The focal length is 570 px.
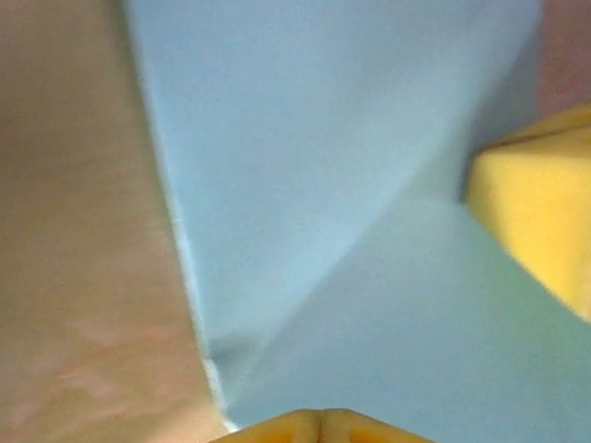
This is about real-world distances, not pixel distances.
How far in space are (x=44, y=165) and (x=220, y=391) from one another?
5.2 cm

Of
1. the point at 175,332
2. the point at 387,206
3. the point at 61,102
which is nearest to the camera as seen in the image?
the point at 61,102

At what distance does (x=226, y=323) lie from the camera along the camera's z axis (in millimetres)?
100

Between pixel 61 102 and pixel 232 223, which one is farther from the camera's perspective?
pixel 232 223

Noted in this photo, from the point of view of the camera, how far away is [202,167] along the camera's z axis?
8.8 centimetres

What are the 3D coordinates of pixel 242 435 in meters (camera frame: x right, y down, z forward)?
(-0.007, 0.030, 0.080)

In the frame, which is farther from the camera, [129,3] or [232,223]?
[232,223]

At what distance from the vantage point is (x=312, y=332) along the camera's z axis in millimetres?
113

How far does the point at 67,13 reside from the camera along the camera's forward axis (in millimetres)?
70

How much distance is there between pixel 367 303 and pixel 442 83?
0.048 metres

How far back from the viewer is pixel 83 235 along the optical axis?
80mm

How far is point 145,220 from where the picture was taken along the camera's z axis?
85mm

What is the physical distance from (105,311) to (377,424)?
4.3 cm

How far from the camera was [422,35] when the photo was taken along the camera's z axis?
108 millimetres

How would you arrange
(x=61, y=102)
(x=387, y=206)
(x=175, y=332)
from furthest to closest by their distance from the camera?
(x=387, y=206) → (x=175, y=332) → (x=61, y=102)

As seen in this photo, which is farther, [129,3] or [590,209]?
[590,209]

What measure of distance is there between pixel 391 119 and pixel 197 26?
0.045 m

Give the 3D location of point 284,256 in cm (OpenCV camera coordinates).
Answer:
(-0.2, 0.6, 10.4)

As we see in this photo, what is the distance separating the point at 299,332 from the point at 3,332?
5.3cm

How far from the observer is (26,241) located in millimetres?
75

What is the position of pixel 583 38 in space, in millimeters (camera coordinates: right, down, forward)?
(75, -48, 144)

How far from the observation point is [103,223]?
3.19 inches
